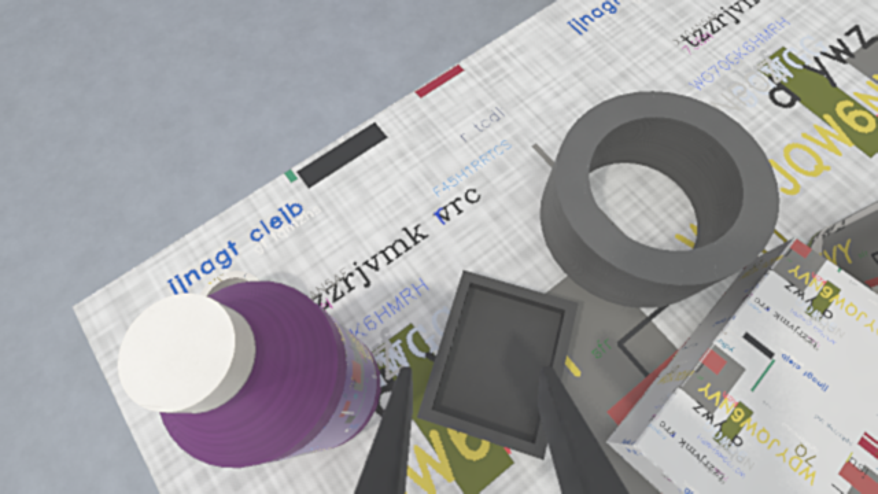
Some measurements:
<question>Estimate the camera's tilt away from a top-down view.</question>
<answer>about 20 deg</answer>
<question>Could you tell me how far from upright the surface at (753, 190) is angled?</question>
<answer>about 90 deg</answer>
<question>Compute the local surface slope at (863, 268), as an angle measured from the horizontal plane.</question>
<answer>about 90 deg</answer>
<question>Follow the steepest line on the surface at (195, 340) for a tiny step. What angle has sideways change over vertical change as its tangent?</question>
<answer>about 90 deg</answer>
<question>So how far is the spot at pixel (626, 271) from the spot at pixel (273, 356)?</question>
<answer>about 16.1 cm</answer>
